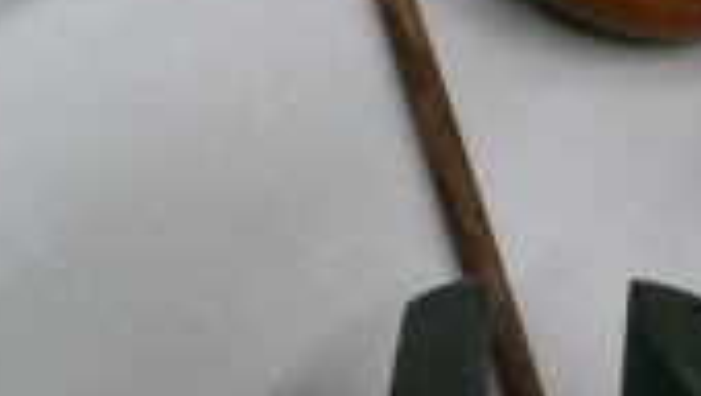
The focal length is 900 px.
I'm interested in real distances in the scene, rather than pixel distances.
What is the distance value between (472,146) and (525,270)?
2.5 centimetres

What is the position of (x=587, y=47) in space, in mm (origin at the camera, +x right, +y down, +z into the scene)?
(46, -29, 173)

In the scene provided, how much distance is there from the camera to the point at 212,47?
0.528ft

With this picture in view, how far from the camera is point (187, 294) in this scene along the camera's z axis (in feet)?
0.437

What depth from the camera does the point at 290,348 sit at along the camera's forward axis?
13.0 centimetres

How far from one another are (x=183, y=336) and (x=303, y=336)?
0.055 ft

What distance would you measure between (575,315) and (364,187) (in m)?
0.040

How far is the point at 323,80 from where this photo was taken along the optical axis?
0.525 feet

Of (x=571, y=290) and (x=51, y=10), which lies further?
(x=51, y=10)

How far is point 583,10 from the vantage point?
0.531 feet

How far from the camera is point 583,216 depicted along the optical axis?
14.9cm

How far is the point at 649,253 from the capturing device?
0.482ft

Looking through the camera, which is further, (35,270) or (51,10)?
(51,10)

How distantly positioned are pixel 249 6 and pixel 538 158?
58 millimetres

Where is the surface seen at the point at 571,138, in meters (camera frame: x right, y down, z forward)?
(0.040, -0.011, 0.159)

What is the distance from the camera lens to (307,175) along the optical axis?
14.8 centimetres
